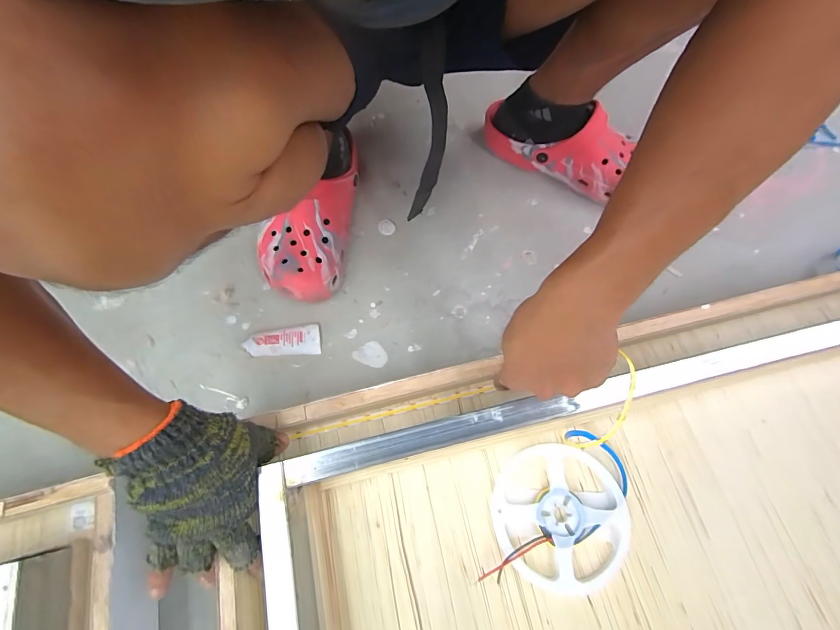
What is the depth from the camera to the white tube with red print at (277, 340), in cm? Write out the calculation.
Edge pixels: (242, 343), (321, 341)
Physical size across the line of sight ~ 9.3 cm
Apparent size = sqrt((321 - 242)**2 + (343 - 341)**2) = 79 px
Focal length ~ 370 px
Distance from the camera = focal length * physical size / apparent size = 370 * 9.3 / 79 = 43.6 cm
